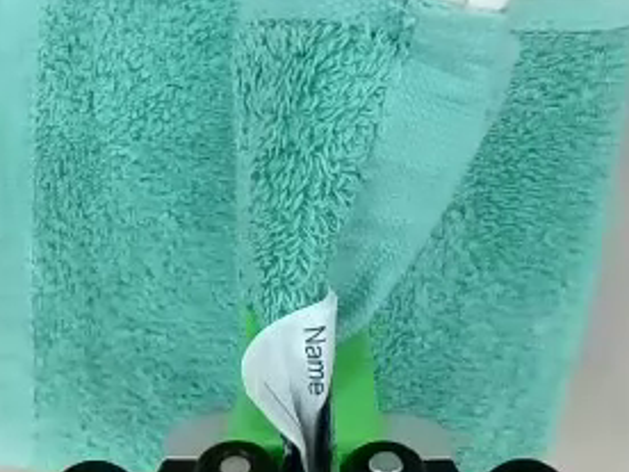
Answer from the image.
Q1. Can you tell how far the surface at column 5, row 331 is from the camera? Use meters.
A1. 0.220

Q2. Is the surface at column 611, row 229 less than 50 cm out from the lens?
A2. Yes

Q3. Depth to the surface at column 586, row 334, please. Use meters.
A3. 0.262

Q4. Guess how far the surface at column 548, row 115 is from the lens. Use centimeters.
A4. 19.2

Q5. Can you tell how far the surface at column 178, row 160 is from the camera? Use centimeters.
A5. 20.2

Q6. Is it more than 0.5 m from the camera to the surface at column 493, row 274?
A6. No

